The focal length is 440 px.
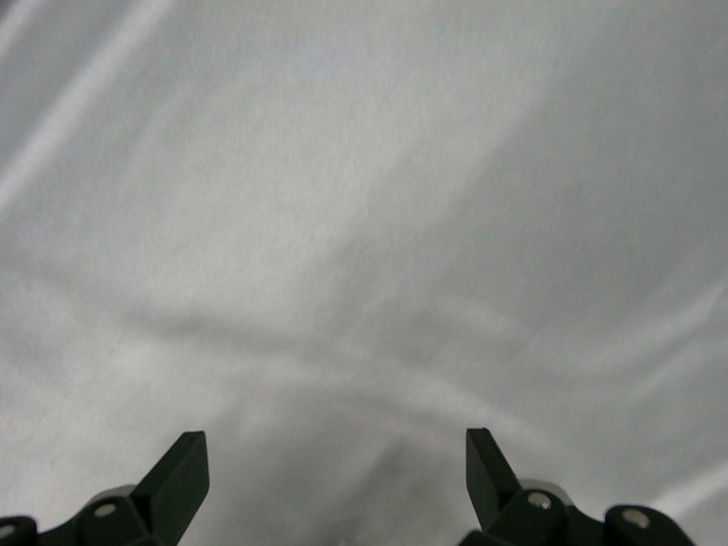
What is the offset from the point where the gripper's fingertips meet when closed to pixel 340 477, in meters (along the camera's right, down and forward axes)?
(-0.002, 0.043, 0.058)

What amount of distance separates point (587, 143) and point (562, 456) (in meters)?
0.152

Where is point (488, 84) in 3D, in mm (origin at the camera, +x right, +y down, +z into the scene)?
(56, -87, 200)

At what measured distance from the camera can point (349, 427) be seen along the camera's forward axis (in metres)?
0.219

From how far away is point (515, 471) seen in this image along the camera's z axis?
0.719 ft

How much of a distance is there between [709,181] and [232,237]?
224 millimetres

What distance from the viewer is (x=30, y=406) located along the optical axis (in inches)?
8.53

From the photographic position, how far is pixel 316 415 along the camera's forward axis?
219mm

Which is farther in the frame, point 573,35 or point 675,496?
point 675,496

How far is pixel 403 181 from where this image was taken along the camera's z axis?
0.675ft

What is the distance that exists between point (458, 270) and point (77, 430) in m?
0.207

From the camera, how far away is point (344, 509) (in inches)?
8.79

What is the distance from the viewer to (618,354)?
21.1 centimetres

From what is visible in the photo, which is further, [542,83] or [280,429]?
[280,429]

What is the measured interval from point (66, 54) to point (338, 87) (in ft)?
0.417

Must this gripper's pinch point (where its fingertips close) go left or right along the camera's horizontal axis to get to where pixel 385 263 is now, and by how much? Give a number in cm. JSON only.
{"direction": "right", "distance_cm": 1.9}

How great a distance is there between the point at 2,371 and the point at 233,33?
0.646ft

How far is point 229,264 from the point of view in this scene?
212 mm

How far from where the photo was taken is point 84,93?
0.672 ft

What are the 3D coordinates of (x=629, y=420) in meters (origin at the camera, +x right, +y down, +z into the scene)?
(0.129, 0.072, 0.215)

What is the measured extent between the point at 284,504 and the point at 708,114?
10.85 inches

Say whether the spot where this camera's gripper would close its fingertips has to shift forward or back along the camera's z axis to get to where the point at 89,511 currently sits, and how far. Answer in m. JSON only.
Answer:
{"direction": "back", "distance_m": 0.062}

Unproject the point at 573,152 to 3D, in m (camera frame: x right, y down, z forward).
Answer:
(0.096, -0.056, 0.202)

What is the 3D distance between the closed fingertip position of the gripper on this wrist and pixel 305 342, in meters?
0.061
